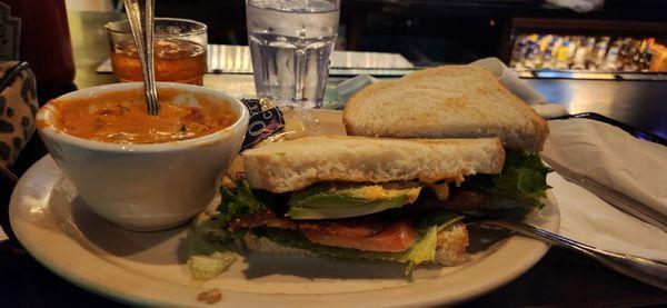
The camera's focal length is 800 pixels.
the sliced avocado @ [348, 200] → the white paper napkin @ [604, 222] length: 14.0 centimetres
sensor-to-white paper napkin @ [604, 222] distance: 40.0 centimetres
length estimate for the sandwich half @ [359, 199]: 13.8 centimetres
